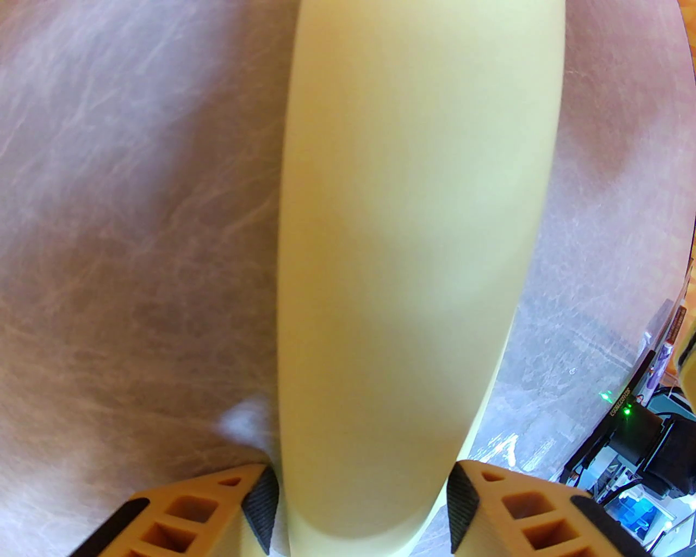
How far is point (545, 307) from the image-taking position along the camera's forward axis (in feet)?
0.408

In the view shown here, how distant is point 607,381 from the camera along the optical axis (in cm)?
23.3

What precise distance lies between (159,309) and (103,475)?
51 millimetres

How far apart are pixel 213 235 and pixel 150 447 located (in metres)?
0.052

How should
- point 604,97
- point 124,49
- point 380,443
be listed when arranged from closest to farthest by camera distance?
point 124,49 < point 380,443 < point 604,97

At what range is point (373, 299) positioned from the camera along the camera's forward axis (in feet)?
0.174

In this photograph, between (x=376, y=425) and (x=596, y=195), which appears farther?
(x=596, y=195)

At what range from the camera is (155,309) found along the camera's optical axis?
6.0cm

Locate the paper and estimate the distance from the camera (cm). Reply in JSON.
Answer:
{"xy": [414, 244], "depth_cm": 4.9}

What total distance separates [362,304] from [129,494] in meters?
0.081

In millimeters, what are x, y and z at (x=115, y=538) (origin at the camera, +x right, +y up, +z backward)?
(-45, -48, -45)

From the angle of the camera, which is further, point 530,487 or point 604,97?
point 604,97

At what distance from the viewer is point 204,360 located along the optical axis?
6.8cm

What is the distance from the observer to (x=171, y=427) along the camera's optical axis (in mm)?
70

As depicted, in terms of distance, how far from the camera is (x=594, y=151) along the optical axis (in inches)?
4.18

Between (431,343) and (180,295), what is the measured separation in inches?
1.74

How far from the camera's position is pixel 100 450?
0.063 meters

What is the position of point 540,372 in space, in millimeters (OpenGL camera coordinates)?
(87, -37, -146)
